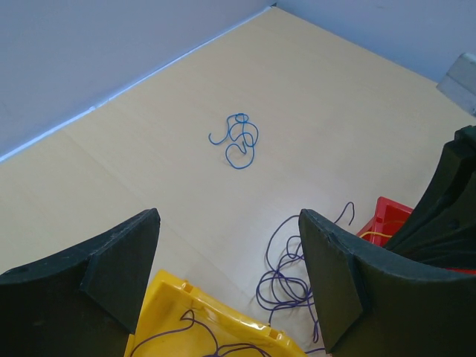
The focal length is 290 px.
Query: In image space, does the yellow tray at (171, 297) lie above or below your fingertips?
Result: Below.
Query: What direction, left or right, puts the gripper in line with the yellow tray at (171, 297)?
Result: Left.
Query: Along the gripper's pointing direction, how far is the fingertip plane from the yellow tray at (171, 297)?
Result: 0.7in.
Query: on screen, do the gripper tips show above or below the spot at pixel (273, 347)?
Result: Above.
